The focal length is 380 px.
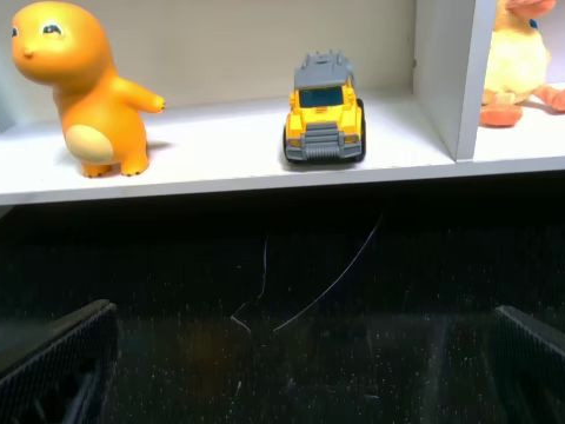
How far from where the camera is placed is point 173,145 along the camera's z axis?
1.234 feet

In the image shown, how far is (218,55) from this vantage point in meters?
0.44

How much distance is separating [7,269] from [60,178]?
5.68 inches

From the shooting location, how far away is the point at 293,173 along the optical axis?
29.4cm

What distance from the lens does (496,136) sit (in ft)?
1.01

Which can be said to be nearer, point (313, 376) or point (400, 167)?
point (313, 376)

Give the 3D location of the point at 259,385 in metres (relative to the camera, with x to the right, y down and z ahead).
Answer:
(-0.015, 0.117, 0.256)

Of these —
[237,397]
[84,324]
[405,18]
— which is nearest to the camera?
[84,324]

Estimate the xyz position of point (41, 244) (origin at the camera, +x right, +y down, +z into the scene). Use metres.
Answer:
(-0.280, 0.038, 0.440)

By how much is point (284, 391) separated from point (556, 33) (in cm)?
41.9

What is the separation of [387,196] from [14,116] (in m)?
0.51

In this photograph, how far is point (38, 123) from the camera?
1.687ft

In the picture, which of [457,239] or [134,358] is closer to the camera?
[134,358]

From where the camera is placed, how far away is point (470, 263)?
0.32m

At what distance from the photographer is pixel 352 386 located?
0.808 ft

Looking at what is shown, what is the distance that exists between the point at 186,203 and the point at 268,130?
0.16 metres

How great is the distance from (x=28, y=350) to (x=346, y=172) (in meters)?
0.24

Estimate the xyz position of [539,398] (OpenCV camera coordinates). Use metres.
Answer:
(0.053, 0.039, 0.078)

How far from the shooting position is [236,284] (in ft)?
1.12

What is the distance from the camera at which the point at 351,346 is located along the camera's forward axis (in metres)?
0.27

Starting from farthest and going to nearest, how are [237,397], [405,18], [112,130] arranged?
[405,18]
[112,130]
[237,397]

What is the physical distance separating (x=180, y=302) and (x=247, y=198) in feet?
0.55
